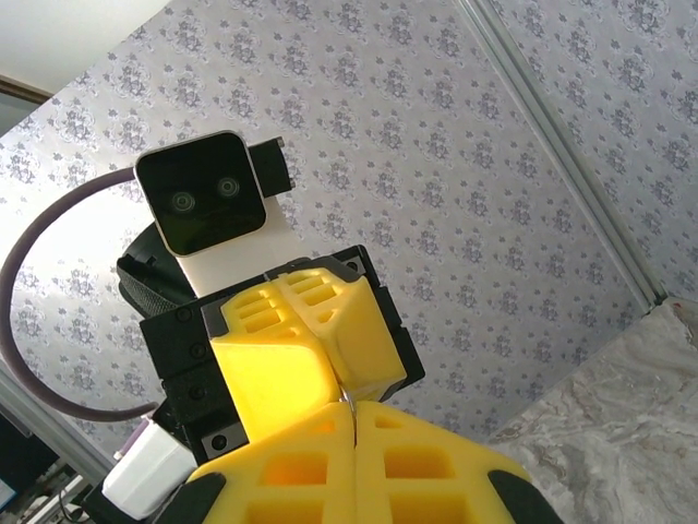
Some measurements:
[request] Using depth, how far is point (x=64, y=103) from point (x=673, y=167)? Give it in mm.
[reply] It comes to 936 mm.
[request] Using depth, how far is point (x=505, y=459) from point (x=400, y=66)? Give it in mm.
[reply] It comes to 766 mm.
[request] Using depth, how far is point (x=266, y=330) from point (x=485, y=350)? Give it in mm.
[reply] It comes to 789 mm.
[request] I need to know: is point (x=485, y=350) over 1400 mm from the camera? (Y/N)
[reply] N
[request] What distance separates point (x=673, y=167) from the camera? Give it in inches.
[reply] Roughly 23.8 in.
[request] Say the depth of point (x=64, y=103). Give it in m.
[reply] Roughly 0.682 m.
